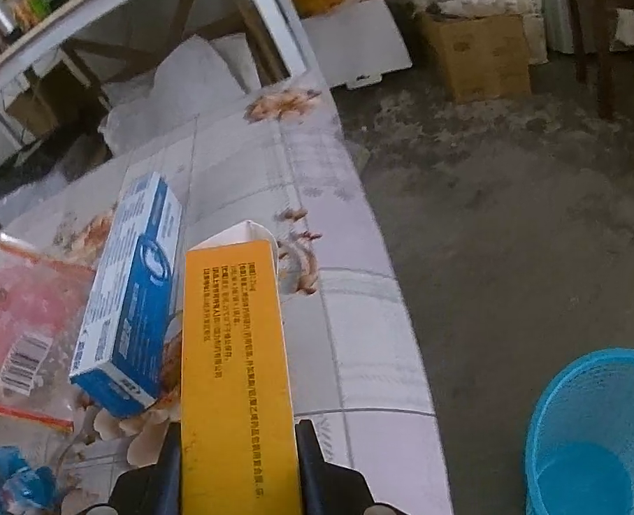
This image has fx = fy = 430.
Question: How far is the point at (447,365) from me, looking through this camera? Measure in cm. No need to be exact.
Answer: Approximately 70 cm.

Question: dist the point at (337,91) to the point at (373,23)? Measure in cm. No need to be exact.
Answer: About 31 cm apart.

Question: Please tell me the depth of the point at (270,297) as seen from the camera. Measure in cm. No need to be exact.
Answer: I'd say 13 cm.

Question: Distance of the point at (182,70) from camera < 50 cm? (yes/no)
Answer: No.

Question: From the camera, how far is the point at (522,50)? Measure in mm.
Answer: The point at (522,50) sits about 1133 mm away.

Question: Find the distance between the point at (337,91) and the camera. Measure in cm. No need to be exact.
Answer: About 155 cm.

